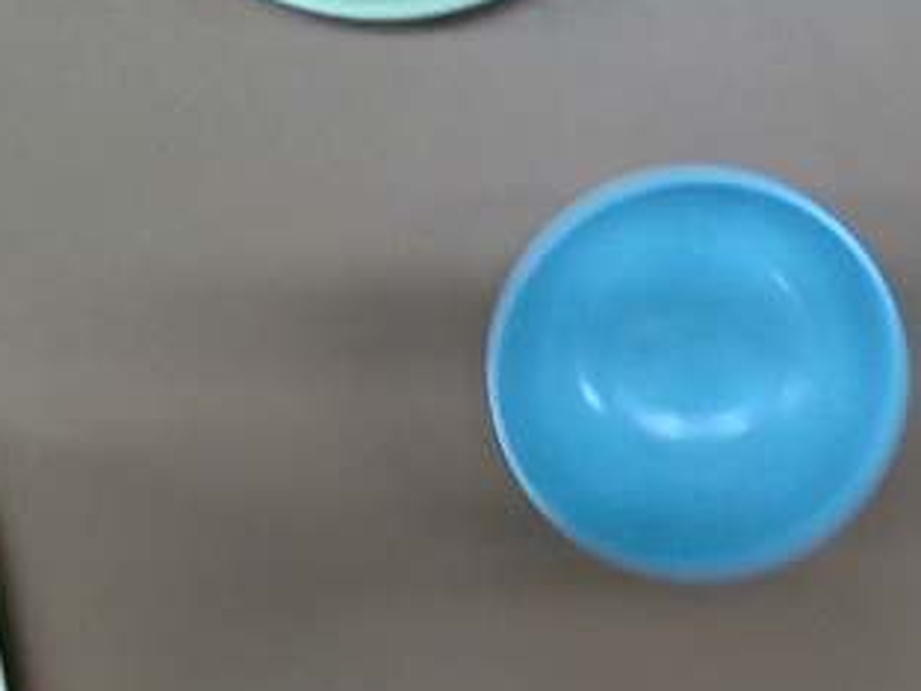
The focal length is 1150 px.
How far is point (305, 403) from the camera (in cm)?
42.9
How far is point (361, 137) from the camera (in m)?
0.406
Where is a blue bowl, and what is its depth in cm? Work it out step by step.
Position in the image: (698, 364)
Edges: (488, 373), (907, 373)
Size in the image = 907 - 488 = 419 px
Physical size ≈ 13.6 cm
Depth = focal length · physical size / size in the image = 1150 · 13.6 / 419 = 37.3 cm
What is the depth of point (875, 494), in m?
0.435
